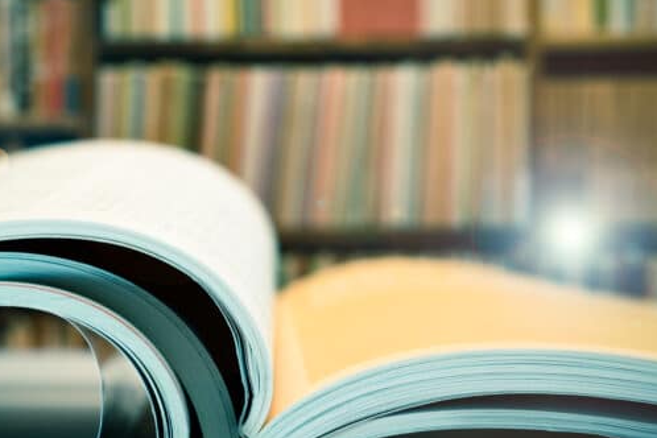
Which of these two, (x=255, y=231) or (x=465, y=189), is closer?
(x=255, y=231)

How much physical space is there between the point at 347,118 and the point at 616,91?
0.48m

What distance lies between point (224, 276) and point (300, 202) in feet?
3.11

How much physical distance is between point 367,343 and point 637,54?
1331 mm

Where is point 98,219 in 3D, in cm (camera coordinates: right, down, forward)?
(-9, 0, 27)

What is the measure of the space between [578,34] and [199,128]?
71 centimetres

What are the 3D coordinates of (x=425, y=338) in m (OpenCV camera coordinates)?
(0.05, 0.06, 0.34)

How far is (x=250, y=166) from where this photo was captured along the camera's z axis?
1209 mm

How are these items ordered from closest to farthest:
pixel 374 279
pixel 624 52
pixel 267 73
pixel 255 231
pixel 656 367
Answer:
pixel 656 367
pixel 255 231
pixel 374 279
pixel 267 73
pixel 624 52

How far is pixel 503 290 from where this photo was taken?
1.99 feet

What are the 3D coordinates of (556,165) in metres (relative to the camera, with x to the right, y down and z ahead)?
(0.40, -0.10, 1.22)

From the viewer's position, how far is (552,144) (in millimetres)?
1217

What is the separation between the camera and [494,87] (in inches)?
47.4

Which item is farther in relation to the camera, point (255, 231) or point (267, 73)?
point (267, 73)

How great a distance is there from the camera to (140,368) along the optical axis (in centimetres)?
27

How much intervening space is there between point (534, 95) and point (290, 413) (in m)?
1.05

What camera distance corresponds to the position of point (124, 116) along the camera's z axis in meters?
1.19

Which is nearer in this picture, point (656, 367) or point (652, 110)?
point (656, 367)

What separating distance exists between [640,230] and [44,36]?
1.13 meters

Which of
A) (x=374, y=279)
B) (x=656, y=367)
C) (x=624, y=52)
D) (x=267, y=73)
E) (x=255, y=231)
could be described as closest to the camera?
(x=656, y=367)

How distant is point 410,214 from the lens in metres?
1.22

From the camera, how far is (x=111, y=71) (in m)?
1.19

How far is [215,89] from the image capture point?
46.9 inches
